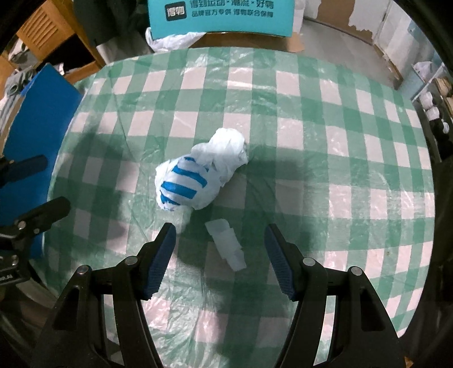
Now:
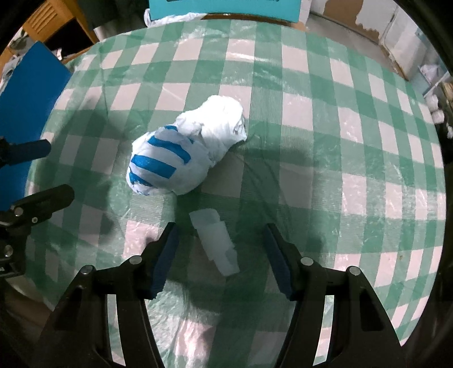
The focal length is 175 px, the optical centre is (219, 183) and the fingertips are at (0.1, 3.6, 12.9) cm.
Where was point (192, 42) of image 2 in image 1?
[196, 71]
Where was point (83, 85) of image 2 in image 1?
[97, 110]
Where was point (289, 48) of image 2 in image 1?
[282, 73]
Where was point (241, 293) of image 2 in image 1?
[247, 285]
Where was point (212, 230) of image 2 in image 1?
[224, 236]
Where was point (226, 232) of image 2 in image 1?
[234, 237]
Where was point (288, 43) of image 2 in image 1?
[281, 68]
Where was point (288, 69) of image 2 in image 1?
[282, 95]
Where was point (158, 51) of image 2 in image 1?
[166, 79]
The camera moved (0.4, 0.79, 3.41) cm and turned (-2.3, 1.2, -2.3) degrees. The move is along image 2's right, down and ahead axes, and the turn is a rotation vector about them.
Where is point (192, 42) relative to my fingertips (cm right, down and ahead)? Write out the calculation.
Match in image 1: (196, 71)
Lens distortion: too large to triangulate
Estimated depth ~ 15.3 cm
Right of the camera ~ -3.2 cm
Down from the camera ~ -16.3 cm
Offset = (right, down, depth) - fingertips = (-3.2, -16.3, 15.3) - (0.1, 3.6, 12.9) = (-3.3, -19.9, 2.4) cm
Between the fingers? no
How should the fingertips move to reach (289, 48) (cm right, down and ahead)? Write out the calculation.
Match in image 1: (282, 73)
Lens distortion: too large to triangulate
Estimated depth ~ 14.0 cm
Right of the camera ~ 7.8 cm
Down from the camera ~ -15.0 cm
Offset = (right, down, depth) - fingertips = (7.8, -15.0, 14.0) - (0.1, 3.6, 12.9) = (7.7, -18.6, 1.1) cm
Between the fingers? no
